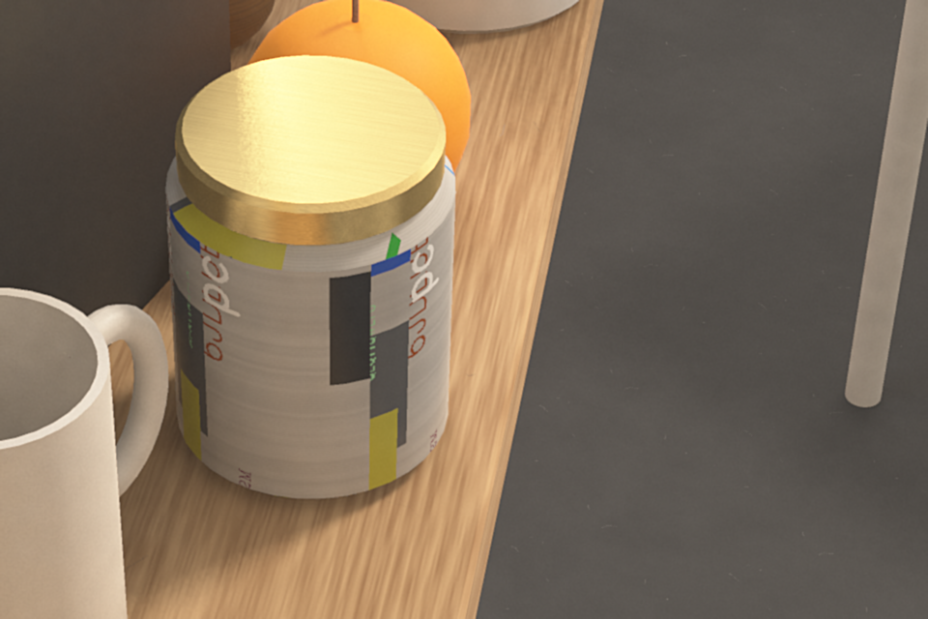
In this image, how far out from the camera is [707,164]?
2340mm

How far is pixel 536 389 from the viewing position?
209.9 cm

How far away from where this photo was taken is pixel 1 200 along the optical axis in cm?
77.5

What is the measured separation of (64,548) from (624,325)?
1468mm

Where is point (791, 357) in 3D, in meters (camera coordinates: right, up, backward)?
(0.261, -0.038, -2.139)

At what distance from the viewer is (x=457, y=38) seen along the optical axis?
1.017 m

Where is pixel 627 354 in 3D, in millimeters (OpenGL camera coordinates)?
(130, -36, -2135)

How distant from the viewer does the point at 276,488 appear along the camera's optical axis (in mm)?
806

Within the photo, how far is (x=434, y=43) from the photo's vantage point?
89.6 centimetres

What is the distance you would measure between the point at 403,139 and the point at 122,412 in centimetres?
14.2

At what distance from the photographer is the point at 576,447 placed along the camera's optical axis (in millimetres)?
2047

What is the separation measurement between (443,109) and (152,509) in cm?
17.2

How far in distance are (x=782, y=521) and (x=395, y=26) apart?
1156 millimetres

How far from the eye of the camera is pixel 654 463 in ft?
6.678

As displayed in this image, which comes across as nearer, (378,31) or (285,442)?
(285,442)

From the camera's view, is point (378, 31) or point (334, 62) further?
point (378, 31)

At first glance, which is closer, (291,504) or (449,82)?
(291,504)

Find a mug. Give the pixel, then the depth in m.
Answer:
(70, 454), 0.699 m
